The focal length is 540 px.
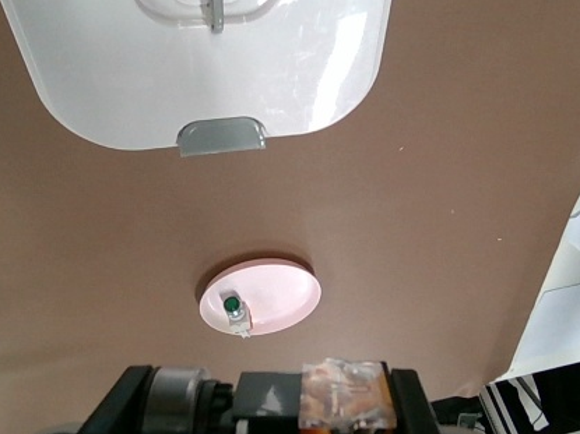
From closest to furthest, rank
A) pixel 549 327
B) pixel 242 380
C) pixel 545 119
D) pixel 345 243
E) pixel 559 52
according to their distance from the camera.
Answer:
pixel 242 380 < pixel 559 52 < pixel 545 119 < pixel 345 243 < pixel 549 327

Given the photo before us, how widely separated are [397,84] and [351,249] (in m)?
0.28

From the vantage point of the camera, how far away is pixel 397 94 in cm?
59.1

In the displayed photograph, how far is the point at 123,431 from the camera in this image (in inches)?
5.20

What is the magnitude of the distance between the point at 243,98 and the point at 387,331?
711 mm

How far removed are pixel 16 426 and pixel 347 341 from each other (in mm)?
627

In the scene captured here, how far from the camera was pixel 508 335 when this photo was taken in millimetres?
1104

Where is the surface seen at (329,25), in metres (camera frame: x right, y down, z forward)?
(0.026, -0.127, 0.355)

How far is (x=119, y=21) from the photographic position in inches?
12.83

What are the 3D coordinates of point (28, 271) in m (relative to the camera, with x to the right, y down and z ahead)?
(-0.334, 0.070, 0.701)

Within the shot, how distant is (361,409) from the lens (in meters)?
0.13

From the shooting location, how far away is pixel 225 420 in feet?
0.43

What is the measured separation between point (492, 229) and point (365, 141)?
0.990 feet

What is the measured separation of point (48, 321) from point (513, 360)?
980 mm

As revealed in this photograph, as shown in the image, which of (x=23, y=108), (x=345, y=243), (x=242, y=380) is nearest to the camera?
(x=242, y=380)

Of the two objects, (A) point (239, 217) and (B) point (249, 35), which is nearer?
(B) point (249, 35)

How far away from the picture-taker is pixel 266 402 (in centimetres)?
13.4

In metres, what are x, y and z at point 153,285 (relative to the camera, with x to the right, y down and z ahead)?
(-0.192, 0.096, 0.770)

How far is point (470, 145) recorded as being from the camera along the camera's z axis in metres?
0.67

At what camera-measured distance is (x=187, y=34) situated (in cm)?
34.0

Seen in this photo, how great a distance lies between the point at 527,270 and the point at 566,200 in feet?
0.57

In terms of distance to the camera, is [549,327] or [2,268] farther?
[549,327]

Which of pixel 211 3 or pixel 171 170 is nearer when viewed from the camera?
pixel 211 3
